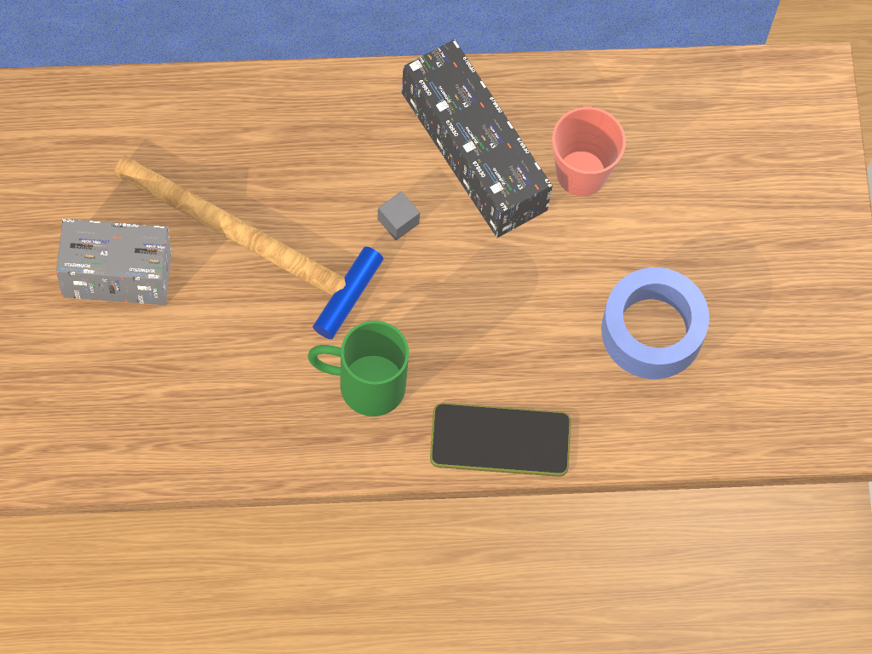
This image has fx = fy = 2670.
Measured from the camera, the cup at (587, 149) is 3.05 metres away.
Going straight from the box at (476, 138) to the mug at (369, 367) covers 0.28 metres.
The box at (476, 138) has a depth from the camera of 2.98 metres.
Measured point to point, the hammer at (264, 245) and the cup at (587, 149) are 0.39 metres apart.
The picture puts the hammer at (264, 245) at a depth of 2.97 metres.
The 3D distance between the spot at (474, 119) and the spot at (576, 176) comes to 0.13 metres.
The distance from the spot at (541, 197) to the spot at (430, 558) is 0.70 metres.
